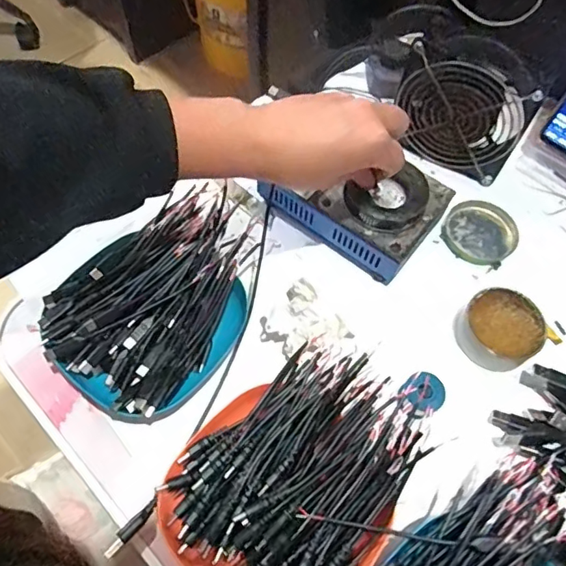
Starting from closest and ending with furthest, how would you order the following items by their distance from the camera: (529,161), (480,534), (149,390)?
(480,534) → (149,390) → (529,161)

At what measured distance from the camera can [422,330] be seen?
0.446m

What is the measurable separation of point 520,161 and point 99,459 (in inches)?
18.91

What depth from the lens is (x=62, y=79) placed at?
29.2cm

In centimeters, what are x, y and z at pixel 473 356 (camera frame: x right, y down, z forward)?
(15.6, 6.0, 42.6)

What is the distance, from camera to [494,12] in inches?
22.86

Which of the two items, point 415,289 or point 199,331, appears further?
point 415,289

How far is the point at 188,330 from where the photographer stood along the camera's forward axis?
15.90 inches

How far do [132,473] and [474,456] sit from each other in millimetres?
254

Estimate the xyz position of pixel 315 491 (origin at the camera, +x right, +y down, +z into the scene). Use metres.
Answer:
(0.022, 0.137, 0.341)

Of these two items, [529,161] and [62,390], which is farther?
[529,161]

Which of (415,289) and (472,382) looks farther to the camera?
(415,289)

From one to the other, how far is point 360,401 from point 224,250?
0.163 metres

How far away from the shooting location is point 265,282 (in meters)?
0.454

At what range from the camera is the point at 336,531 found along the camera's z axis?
0.335 m

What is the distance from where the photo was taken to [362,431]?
0.357 meters

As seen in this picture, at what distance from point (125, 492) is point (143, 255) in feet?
0.580

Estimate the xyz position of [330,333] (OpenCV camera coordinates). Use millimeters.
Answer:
(36, 39, 402)

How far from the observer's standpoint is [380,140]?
35.2 cm

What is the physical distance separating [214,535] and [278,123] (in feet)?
0.867

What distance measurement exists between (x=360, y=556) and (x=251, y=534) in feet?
0.239

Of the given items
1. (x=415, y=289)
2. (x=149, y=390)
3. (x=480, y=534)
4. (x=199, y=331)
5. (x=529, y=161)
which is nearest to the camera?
(x=480, y=534)

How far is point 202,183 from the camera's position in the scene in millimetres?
455
